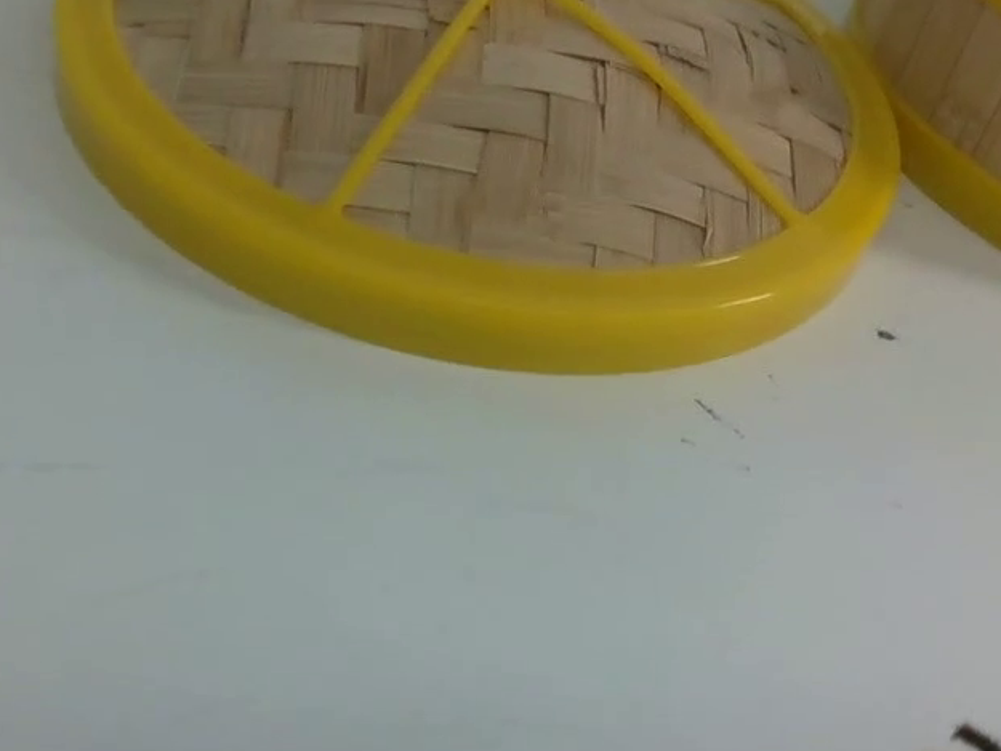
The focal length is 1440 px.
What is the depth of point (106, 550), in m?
0.260
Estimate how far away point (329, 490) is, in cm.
28.1
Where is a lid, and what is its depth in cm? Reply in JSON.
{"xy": [473, 112], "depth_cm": 33.5}
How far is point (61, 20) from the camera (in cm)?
35.0
